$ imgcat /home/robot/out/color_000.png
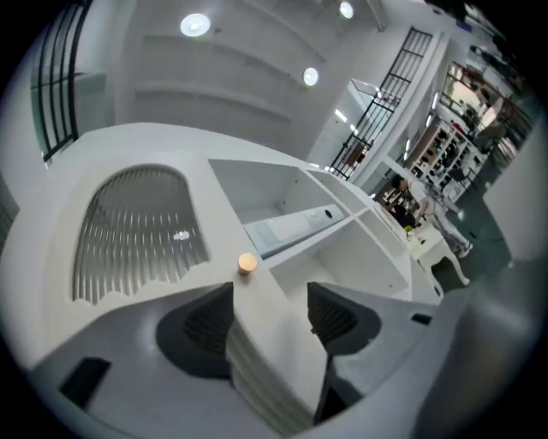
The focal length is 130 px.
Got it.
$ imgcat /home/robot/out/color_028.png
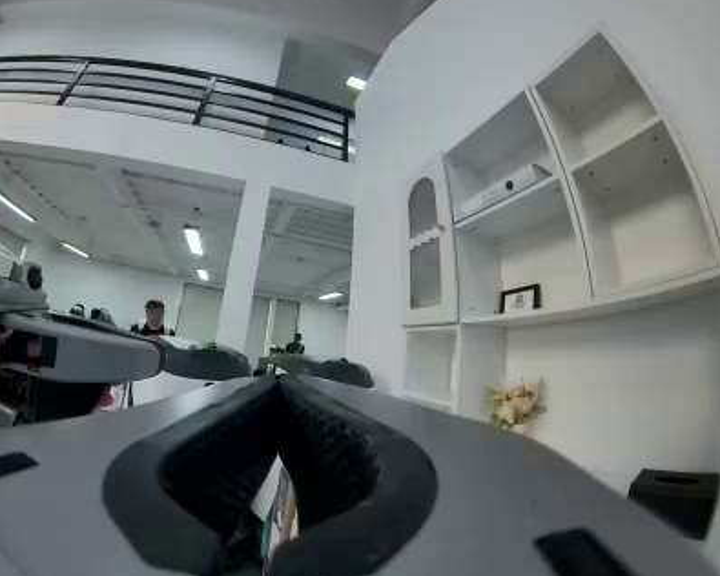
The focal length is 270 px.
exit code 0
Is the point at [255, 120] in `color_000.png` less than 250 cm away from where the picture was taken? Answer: Nope
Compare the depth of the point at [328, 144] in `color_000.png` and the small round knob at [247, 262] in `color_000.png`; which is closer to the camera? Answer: The small round knob at [247, 262] in `color_000.png`
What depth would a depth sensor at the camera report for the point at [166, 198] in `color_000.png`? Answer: 16.9 cm
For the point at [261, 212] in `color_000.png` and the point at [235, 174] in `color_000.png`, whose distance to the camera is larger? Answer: The point at [261, 212] in `color_000.png`
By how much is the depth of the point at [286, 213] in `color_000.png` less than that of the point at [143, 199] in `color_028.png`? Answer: 197.9 cm
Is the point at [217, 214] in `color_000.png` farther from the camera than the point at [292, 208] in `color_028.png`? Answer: Nope
